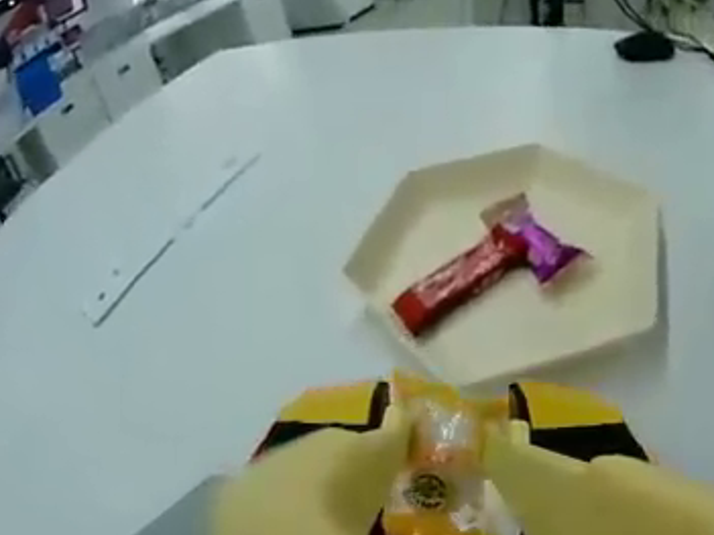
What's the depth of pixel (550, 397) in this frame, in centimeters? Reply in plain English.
Pixel (550, 397) lies at roughly 9.2 centimeters from the camera.
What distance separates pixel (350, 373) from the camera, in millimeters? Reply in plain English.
The distance between the lens and pixel (350, 373) is 267 millimeters.
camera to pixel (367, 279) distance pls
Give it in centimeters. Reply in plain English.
Measured from the camera, pixel (367, 279) is 29.4 centimeters away.
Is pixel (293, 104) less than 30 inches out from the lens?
yes
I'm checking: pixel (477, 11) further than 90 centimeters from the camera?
yes
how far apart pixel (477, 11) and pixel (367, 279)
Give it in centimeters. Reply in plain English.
Pixel (367, 279) lies at a distance from pixel (477, 11) of about 239.3 centimeters.
